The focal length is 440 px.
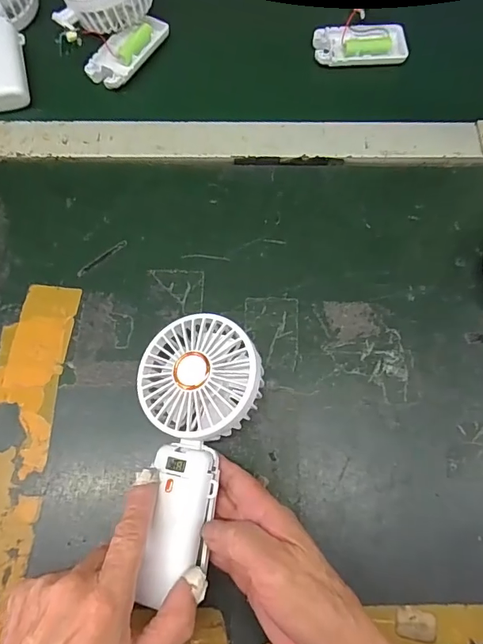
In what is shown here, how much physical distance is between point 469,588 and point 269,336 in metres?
0.230

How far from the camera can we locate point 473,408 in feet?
1.153

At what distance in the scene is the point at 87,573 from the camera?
241 millimetres

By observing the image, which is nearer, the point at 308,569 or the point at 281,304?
the point at 308,569

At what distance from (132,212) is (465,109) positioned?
477 mm

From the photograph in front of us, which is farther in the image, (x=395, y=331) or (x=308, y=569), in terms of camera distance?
(x=395, y=331)

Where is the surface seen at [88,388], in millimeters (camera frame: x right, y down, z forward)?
(-122, 53, 350)

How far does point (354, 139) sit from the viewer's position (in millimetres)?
424

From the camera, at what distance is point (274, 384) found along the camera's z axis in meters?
0.356

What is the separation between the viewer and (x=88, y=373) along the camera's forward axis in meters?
0.353

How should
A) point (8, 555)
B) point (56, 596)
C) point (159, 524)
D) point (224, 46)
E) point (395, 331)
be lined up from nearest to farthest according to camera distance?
point (56, 596)
point (159, 524)
point (8, 555)
point (395, 331)
point (224, 46)

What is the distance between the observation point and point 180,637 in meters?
0.238

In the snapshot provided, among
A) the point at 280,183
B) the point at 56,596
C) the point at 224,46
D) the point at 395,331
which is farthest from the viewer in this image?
the point at 224,46

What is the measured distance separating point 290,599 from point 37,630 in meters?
0.129

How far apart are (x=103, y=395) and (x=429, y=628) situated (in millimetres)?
286

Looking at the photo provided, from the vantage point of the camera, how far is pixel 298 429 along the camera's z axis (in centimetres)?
34.4

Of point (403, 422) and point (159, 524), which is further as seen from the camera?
point (403, 422)

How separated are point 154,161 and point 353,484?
1.091 ft

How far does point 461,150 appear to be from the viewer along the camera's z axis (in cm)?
42.7

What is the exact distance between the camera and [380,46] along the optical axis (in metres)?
0.457

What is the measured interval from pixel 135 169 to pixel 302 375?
0.804 feet

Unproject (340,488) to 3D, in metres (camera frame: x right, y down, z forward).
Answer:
(0.074, 0.125, 0.330)

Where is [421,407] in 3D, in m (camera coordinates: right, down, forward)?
(0.144, 0.069, 0.352)
